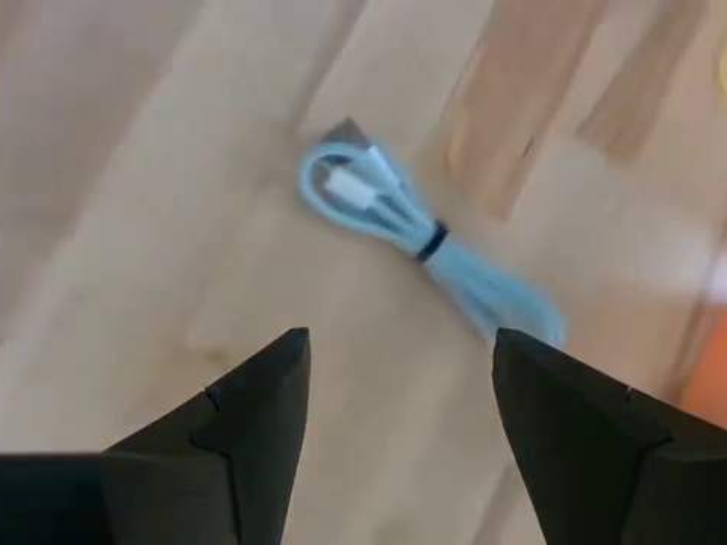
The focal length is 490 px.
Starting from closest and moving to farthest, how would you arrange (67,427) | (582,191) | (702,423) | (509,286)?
(702,423) → (67,427) → (509,286) → (582,191)

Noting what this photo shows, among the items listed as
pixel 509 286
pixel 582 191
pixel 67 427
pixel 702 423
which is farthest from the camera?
pixel 582 191

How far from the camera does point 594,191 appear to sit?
0.677 ft

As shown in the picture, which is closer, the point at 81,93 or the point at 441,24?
the point at 81,93

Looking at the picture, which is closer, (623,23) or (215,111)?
(215,111)

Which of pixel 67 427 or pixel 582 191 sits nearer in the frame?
pixel 67 427

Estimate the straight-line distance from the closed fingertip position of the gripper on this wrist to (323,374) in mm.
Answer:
73

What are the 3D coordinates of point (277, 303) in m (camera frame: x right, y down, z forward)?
(-0.030, 0.011, 0.172)

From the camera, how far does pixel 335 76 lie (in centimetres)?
18.0

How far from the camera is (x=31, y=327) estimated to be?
0.153 meters

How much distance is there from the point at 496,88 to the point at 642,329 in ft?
0.391

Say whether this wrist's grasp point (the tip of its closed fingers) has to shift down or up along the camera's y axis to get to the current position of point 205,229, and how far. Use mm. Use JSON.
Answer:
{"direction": "up", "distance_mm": 33}

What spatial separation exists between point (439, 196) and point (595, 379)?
11.9cm

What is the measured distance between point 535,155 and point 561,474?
150 millimetres

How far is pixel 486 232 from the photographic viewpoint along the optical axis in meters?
0.193

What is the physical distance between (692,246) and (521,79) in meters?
0.108

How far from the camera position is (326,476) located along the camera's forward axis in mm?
174

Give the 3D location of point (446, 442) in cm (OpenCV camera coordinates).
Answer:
(3.1, 6.4, 18.5)

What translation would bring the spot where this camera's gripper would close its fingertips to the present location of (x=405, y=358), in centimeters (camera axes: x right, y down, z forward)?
(0.5, 1.3, 7.4)

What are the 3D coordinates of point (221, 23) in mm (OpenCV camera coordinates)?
(-49, -87, 171)

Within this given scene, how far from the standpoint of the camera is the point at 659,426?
0.212 feet

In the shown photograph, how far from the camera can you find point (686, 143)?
21.9cm

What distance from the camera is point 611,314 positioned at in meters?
0.206

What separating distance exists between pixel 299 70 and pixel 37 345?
127mm

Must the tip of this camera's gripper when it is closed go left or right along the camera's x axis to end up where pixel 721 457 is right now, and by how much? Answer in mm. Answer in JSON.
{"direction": "right", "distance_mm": 27}

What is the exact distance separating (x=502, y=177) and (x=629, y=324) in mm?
84

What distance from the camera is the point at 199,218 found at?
16.7cm
